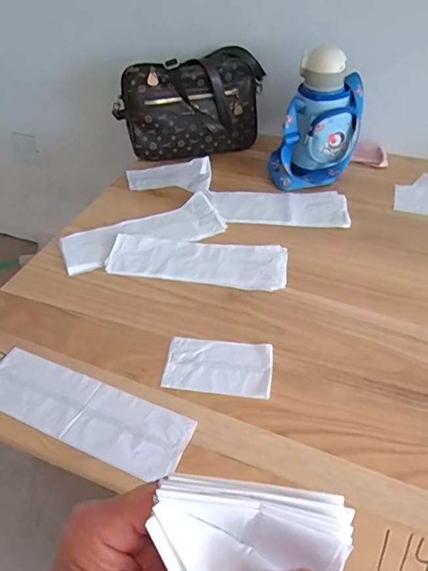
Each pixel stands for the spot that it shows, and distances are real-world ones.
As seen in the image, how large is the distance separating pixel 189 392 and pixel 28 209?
1087mm

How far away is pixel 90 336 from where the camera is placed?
0.560 metres

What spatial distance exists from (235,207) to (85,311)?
0.306m

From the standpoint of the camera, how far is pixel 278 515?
0.178m

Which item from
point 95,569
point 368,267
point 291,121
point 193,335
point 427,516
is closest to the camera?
point 95,569

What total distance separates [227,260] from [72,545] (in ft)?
1.606

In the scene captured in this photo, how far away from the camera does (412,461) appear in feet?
1.457

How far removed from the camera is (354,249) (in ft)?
2.192

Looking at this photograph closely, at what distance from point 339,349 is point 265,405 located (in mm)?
121

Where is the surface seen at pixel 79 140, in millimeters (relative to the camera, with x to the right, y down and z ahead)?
(-385, -417, 1282)

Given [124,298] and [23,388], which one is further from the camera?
[124,298]

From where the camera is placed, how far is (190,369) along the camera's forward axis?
52.3 cm

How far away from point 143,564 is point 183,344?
0.350 m

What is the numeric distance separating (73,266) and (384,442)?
0.464 metres

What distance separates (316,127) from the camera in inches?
28.91

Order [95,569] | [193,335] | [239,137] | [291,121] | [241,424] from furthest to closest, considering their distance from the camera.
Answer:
[239,137]
[291,121]
[193,335]
[241,424]
[95,569]

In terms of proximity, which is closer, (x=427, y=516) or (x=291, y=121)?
(x=427, y=516)

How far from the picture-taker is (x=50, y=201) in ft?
4.414

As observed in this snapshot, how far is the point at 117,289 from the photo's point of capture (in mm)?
626

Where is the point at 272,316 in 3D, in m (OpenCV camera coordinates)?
(0.076, 0.040, 0.582)

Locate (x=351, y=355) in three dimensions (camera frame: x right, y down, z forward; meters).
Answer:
(0.164, 0.084, 0.534)

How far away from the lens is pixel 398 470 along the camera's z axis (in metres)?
0.438

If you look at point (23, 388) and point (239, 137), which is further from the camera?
point (239, 137)
